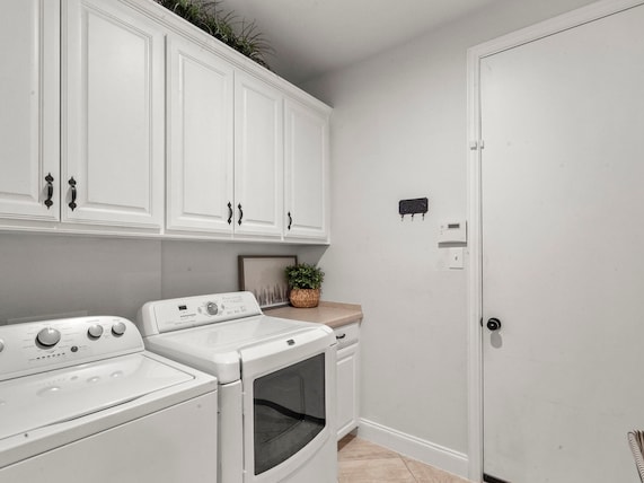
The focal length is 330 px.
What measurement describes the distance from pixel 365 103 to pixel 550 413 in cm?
216

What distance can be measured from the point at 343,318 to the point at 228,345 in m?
1.00

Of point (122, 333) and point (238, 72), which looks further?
point (238, 72)

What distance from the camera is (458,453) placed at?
6.49 feet

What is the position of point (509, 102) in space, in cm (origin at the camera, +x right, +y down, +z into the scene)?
(102, -76, 186)

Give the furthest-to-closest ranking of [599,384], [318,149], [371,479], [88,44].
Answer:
[318,149]
[371,479]
[599,384]
[88,44]

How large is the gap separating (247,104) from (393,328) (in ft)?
5.54

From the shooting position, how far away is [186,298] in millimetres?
1645

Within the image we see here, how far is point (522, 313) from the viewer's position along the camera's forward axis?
1.80 m

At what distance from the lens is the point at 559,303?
1705 millimetres

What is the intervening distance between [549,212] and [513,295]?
462 mm

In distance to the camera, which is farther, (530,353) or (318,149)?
(318,149)

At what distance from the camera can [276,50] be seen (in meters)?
2.30

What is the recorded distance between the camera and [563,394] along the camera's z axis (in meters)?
1.69

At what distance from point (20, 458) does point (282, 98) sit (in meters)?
2.03

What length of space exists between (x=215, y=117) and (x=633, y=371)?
2284mm

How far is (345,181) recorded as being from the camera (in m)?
2.52

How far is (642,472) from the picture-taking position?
91cm

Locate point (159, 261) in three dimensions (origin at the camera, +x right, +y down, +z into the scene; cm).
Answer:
(-89, 11, 178)

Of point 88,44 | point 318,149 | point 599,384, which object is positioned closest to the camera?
point 88,44

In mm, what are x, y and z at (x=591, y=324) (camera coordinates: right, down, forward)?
(1270, 392, 1629)

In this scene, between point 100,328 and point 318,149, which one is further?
point 318,149

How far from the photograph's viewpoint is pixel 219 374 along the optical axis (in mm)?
1130
